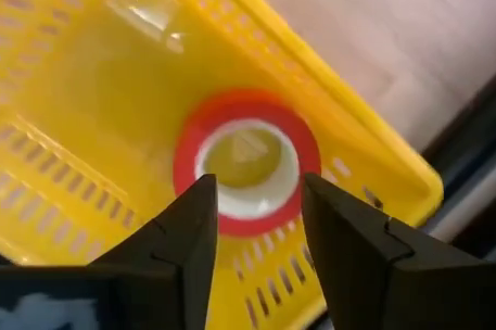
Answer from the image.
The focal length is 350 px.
To center the red tape roll on the gripper's axis, what sideways and vertical motion is required? I need it in millimetres. A rough figure will do. -> left: 9 millimeters, up: 16 millimeters
Distance the end effector must still advance to draw even with the red tape roll? I need it in millimetres. A rough figure will do. -> 42 millimeters
The yellow bin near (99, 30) — how far ahead of the fingertips along the approach axis? I need it in millimetres. A rough figure will do. -> 58 millimeters
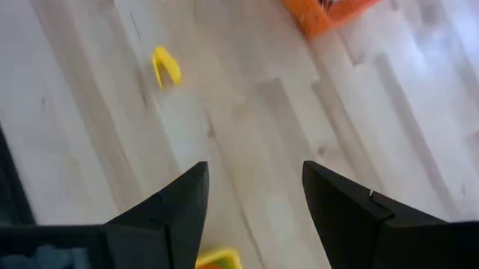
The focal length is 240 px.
To center the orange bin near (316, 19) on the gripper's axis, what sideways and vertical motion is required? I need it in millimetres. A rough figure will do. -> right: 66 millimeters, up: 78 millimeters
Distance the end effector must still advance to draw even with the orange bin? I need it in millimetres. A rough figure will do. -> 163 millimeters
